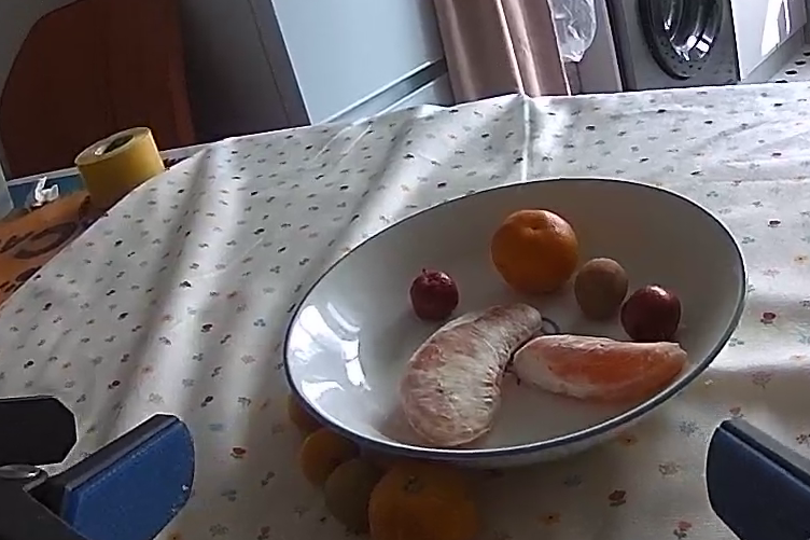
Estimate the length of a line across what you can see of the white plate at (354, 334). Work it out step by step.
Actual size ≈ 19.9 cm
Opposite edges: (290, 382), (743, 268)
Size in pixels = sqrt((743 - 290)^2 + (382 - 268)^2) = 467 px
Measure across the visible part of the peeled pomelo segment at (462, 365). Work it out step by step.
Actual size ≈ 3.9 cm
Opposite edges: (421, 345), (500, 385)
Size in pixels = sqrt((500 - 421)^2 + (385 - 345)^2) = 89 px
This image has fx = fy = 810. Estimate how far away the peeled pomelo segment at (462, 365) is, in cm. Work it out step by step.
Depth = focal length * actual size / size in pixels = 810 * 3.9 / 89 = 35.5 cm
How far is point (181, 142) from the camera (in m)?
1.214
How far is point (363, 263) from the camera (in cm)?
42.0
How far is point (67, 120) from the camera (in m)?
1.309
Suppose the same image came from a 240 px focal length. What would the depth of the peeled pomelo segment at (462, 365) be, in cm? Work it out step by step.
Depth = focal length * actual size / size in pixels = 240 * 3.9 / 89 = 10.5 cm
